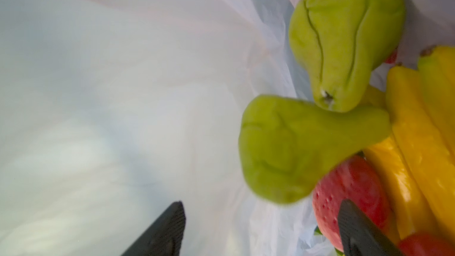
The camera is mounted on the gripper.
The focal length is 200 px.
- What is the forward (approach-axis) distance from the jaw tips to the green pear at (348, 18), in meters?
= 0.046
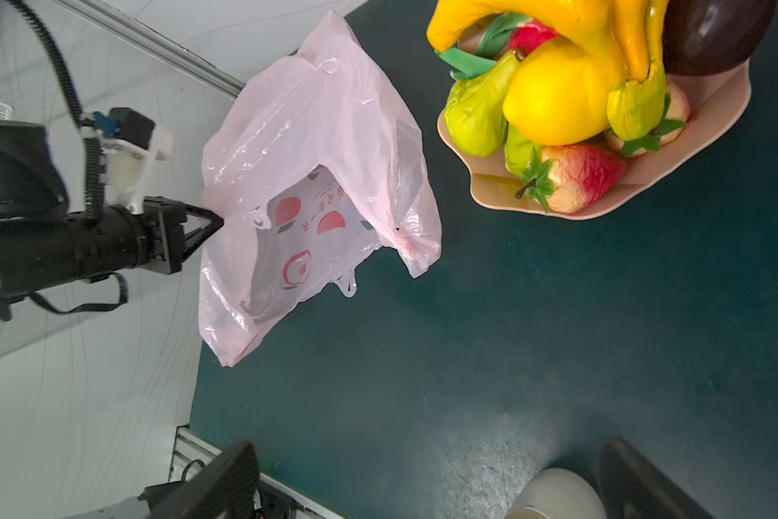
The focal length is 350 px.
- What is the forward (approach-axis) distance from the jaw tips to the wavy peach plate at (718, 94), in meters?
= 0.200
